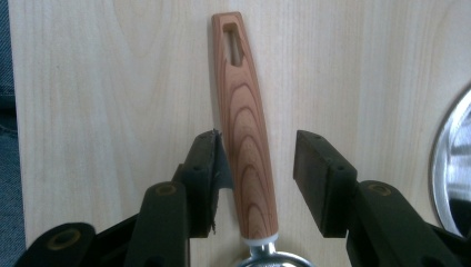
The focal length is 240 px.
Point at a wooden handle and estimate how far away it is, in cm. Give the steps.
Location: (241, 108)
Endpoints: (223, 129), (264, 122)
Size in pixels = √((264 − 223)² + (129 − 122)²) = 42 px
Physical size ≈ 2.2 cm
Distance from the camera = focal length × physical size / size in pixels = 240 × 2.2 / 42 = 12.6 cm
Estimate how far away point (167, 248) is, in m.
0.049
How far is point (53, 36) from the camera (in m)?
0.122
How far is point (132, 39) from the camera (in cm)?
12.7
